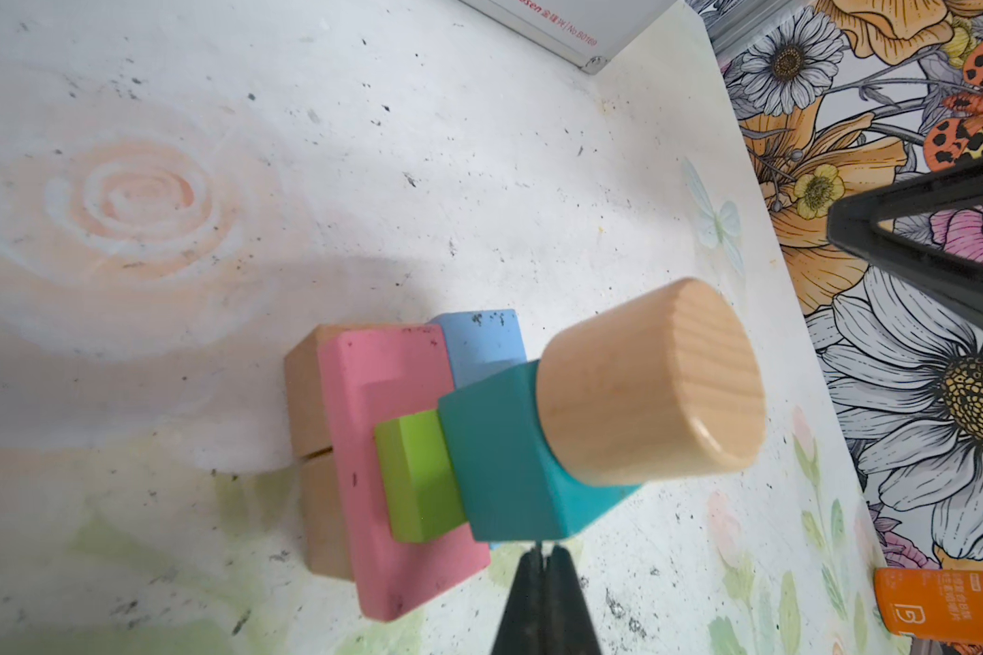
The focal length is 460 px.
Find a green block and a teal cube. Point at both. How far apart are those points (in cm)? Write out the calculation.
Green block: at (419, 476), depth ≈ 9.6 cm
Teal cube: at (511, 463), depth ≈ 8.7 cm
Difference in the image plane ≈ 2.1 cm
Depth difference = 9.6 - 8.7 = 0.9 cm
Straight-line distance = sqrt(difference in the image plane^2 + depth difference^2) = sqrt(2.1^2 + 0.9^2) = 2.3 cm
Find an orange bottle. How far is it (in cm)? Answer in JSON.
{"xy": [957, 611], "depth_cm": 38.5}
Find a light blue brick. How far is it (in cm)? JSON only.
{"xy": [482, 345], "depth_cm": 13.4}
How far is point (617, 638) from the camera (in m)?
0.198
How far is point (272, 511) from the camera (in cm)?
12.5
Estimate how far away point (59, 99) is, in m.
0.119
